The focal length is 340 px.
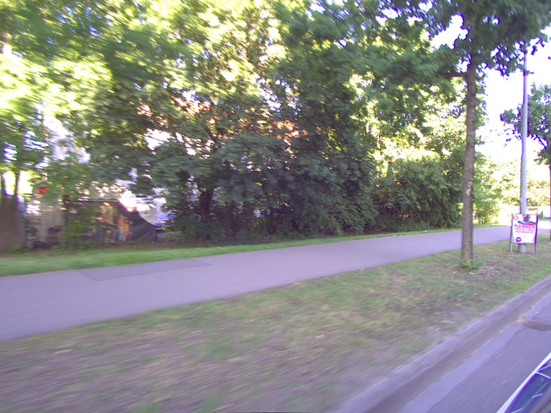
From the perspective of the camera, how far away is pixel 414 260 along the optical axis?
8354 mm

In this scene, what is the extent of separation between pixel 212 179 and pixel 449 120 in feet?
45.8

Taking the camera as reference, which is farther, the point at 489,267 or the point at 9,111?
the point at 9,111

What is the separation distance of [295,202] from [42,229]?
11.2 metres

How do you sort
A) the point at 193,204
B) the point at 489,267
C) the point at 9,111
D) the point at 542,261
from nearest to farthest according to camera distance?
the point at 489,267 → the point at 542,261 → the point at 9,111 → the point at 193,204

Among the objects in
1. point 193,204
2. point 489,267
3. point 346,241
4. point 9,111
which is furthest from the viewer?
point 193,204

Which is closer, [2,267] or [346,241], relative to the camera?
[2,267]

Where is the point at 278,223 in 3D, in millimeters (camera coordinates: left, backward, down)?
(-141, -18695, 899)

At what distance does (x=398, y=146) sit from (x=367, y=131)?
14.4 ft

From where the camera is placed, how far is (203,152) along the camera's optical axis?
36.2 ft

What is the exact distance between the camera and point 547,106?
14007 mm

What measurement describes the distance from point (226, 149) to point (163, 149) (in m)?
2.16

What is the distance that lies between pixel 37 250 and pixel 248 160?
8.35 metres

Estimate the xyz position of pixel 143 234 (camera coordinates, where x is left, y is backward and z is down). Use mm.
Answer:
(5816, -14950, 1173)

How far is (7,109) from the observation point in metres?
8.51

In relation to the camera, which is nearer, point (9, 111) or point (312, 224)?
point (9, 111)

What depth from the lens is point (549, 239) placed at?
14.1 meters

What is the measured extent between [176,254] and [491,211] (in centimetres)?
3281

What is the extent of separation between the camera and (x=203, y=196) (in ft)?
51.5

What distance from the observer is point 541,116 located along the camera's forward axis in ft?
43.3

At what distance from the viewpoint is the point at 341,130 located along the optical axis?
485 inches

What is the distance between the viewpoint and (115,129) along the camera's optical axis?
11250 mm

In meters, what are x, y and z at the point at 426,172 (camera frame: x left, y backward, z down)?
(-7.93, -18.04, -1.70)
